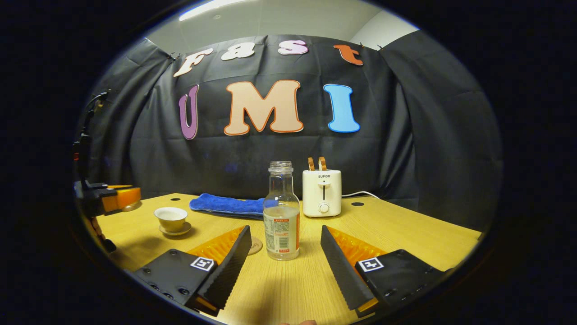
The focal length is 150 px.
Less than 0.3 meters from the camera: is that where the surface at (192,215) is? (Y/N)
N
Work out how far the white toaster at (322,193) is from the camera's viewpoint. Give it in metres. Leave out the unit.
0.430
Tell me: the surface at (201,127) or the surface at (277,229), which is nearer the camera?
surface at (277,229)
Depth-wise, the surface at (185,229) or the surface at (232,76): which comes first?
surface at (185,229)
